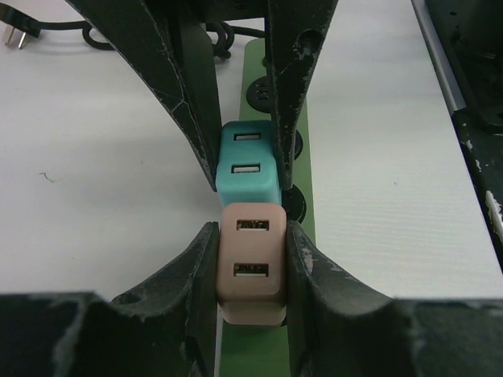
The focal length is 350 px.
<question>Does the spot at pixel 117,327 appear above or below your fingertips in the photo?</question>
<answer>Below.</answer>
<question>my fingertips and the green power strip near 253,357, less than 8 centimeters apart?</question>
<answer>Yep.</answer>
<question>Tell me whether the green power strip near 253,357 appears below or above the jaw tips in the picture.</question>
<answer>Below.</answer>
